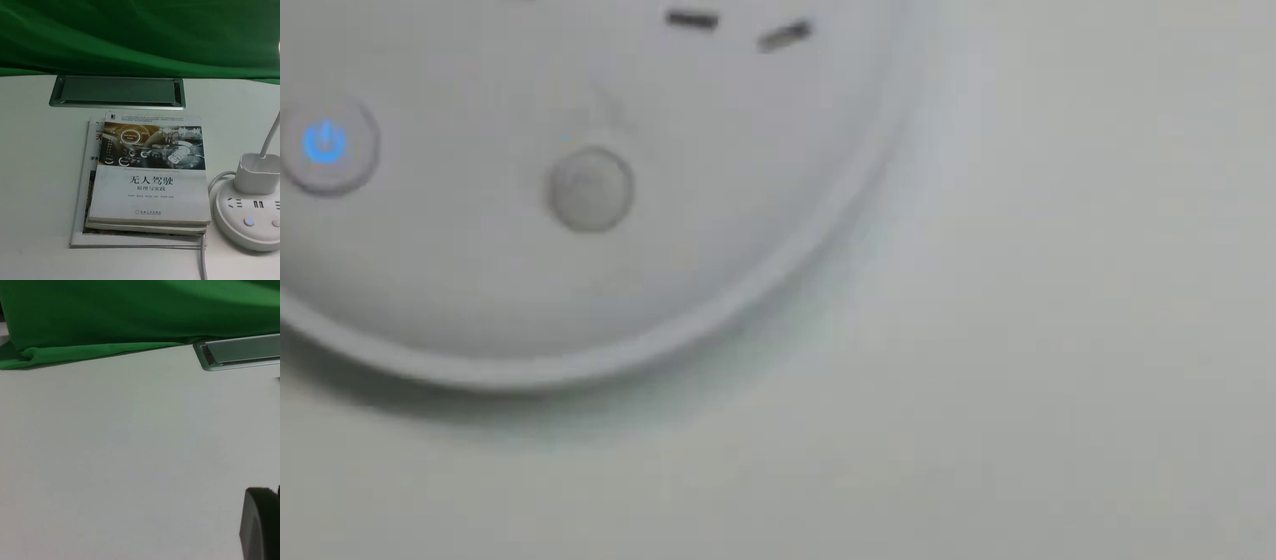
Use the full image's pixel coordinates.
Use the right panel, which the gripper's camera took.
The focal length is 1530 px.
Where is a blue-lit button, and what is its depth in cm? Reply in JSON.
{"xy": [323, 144], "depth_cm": 24.0}
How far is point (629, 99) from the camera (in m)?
0.238
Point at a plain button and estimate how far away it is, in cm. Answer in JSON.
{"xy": [588, 188], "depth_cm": 23.6}
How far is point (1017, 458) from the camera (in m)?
0.257
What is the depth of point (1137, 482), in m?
0.255
